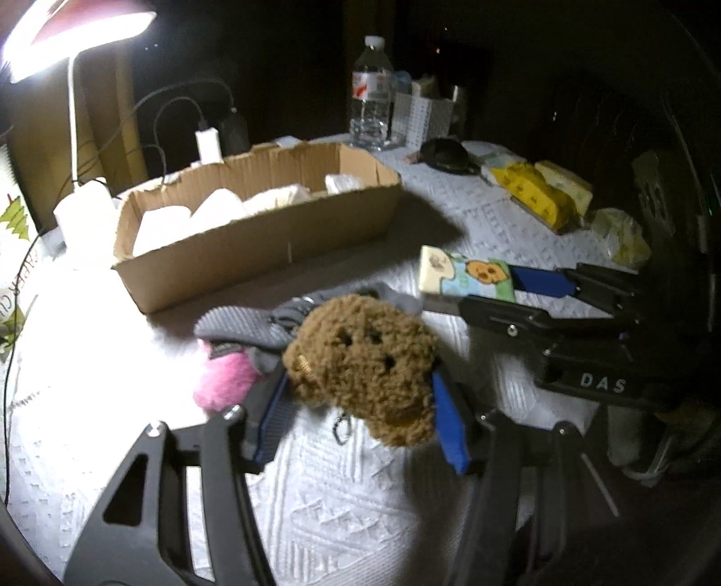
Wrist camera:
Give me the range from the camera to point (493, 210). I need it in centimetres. 35.7 centimetres
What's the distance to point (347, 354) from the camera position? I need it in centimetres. 10.3 centimetres
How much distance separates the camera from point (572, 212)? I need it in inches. 13.6 inches
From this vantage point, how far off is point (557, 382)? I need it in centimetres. 8.8 centimetres
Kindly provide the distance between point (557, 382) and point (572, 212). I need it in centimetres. 41.2 centimetres
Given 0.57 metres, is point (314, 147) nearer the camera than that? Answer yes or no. Yes
